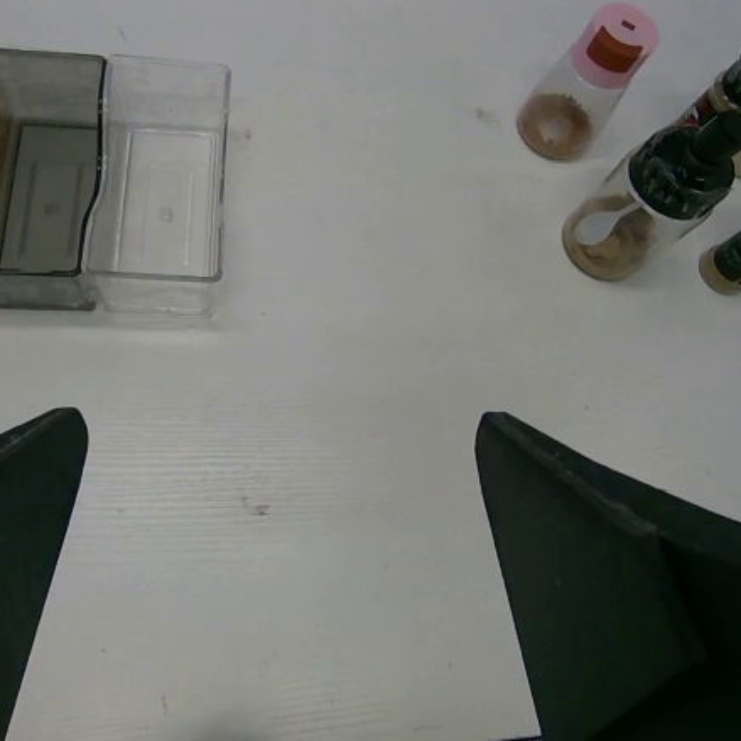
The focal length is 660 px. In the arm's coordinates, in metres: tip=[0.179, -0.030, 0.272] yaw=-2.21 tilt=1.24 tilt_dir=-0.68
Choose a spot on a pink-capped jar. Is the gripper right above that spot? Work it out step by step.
Pink-capped jar: pixel (569, 108)
Spot straight below the gripper: (243, 527)
Error right in the picture ≈ 0.223 m
Error up in the picture ≈ 0.294 m
Picture right, in the arm's axes = (cos(yaw), sin(yaw)) = (cos(-2.21), sin(-2.21)) = (-0.597, -0.803)
Picture up, in the arm's axes = (-sin(yaw), cos(yaw)) = (0.803, -0.597)
Move = error right · picture right + error up · picture up = 0.223 · (-0.597, -0.803) + 0.294 · (0.803, -0.597) = (0.103, -0.355) m
Goal = tip + move = (0.179, -0.030) + (0.103, -0.355) = (0.282, -0.385) m
Length of the move = √(0.103² + (-0.355)²) = 0.370 m
Lined up (within 0.02 m)? 0.370 ≥ 0.02, so no
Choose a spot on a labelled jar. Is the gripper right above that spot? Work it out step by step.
Labelled jar: pixel (667, 188)
Spot straight below the gripper: (243, 527)
Error right in the picture ≈ 0.243 m
Error up in the picture ≈ 0.192 m
Picture right, in the arm's axes = (cos(yaw), sin(yaw)) = (cos(-2.21), sin(-2.21)) = (-0.597, -0.803)
Picture up, in the arm's axes = (-sin(yaw), cos(yaw)) = (0.803, -0.597)
Move = error right · picture right + error up · picture up = 0.243 · (-0.597, -0.803) + 0.192 · (0.803, -0.597) = (0.009, -0.310) m
Goal = tip + move = (0.179, -0.030) + (0.009, -0.310) = (0.188, -0.340) m
Length of the move = √(0.009² + (-0.310)²) = 0.310 m
Lined up (within 0.02 m)? 0.310 ≥ 0.02, so no
